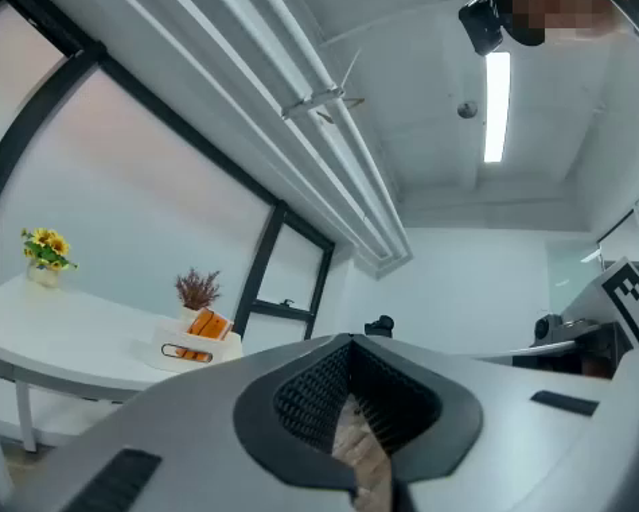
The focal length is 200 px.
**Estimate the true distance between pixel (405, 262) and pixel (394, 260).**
0.6 ft

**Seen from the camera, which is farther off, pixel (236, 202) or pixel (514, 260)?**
Pixel (514, 260)

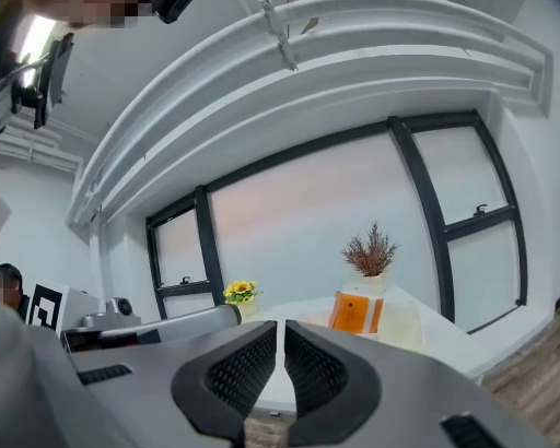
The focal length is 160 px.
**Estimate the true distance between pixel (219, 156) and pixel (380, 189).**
3.8 ft

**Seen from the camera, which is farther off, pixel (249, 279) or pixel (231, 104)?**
Pixel (249, 279)

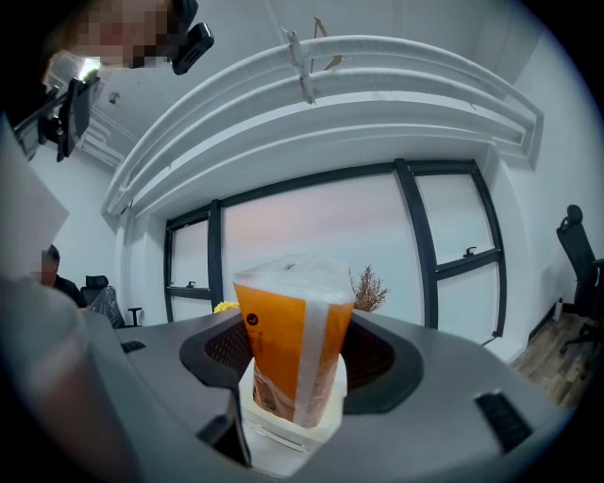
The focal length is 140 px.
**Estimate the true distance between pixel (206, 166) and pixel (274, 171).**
2.1 ft

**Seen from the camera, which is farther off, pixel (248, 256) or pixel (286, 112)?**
Pixel (248, 256)

